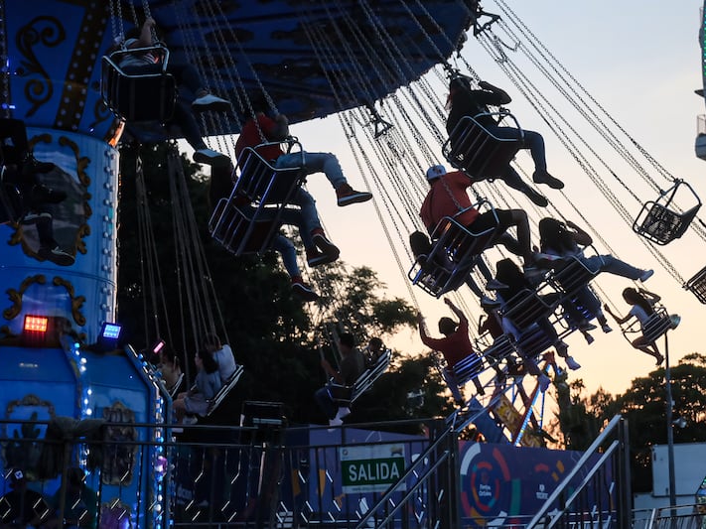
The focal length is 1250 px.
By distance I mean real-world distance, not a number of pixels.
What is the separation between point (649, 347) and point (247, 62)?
264 inches

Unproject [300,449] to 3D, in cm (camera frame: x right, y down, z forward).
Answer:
(-38, 133, 896)

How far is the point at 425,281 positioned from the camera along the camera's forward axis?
48.5 feet

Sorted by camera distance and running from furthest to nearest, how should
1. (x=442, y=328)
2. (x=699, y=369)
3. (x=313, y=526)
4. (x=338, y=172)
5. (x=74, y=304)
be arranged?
1. (x=699, y=369)
2. (x=442, y=328)
3. (x=74, y=304)
4. (x=338, y=172)
5. (x=313, y=526)

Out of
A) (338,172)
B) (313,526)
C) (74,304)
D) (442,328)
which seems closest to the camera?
(313,526)

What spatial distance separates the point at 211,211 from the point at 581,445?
43.5m

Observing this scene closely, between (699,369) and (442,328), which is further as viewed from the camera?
(699,369)

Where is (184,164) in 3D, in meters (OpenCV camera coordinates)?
(-4.45, -2.65, 32.90)

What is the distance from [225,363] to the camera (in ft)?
57.1

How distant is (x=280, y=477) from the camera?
353 inches

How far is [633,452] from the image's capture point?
64.4 m

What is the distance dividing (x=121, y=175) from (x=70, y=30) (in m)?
15.9

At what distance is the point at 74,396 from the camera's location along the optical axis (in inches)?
565

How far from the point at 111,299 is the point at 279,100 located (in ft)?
18.5

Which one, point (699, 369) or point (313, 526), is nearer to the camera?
point (313, 526)

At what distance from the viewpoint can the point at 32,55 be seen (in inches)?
596

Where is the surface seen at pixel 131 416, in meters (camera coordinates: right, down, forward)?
(-2.67, 1.83, 15.03)

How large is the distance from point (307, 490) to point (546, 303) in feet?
21.4

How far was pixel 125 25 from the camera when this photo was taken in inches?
625

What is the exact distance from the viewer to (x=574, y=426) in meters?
52.6

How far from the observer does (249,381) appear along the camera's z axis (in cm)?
2996

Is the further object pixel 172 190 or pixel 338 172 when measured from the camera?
pixel 172 190

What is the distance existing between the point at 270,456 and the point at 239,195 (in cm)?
432
